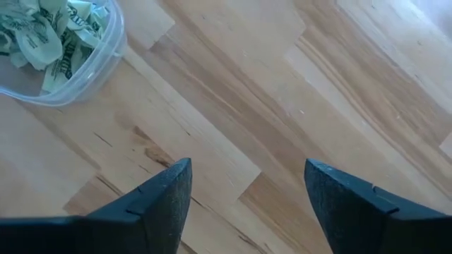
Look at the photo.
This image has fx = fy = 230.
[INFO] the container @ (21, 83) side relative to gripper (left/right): left
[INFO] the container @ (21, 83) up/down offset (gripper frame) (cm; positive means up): +2.4
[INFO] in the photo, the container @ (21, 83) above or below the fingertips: above
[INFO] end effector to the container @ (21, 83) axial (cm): 9.0
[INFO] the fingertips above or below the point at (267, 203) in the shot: above
